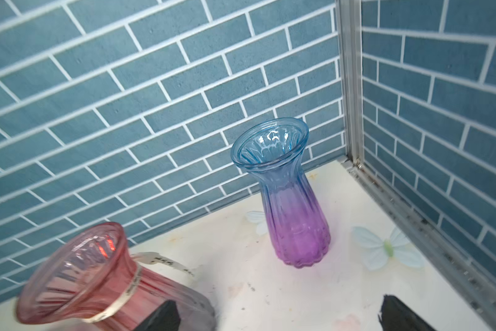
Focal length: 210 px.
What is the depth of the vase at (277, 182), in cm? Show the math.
Real span ≈ 23.3 cm
Endpoints: (265, 122), (295, 266)
Apparent span = √((295 − 265)² + (266 − 122)²) = 147 px
Distance from the camera = focal length × real span / apparent span = 210 × 23.3 / 147 = 33.3 cm
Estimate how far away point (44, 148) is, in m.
0.396
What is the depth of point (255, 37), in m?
0.390
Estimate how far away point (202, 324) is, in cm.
30.7
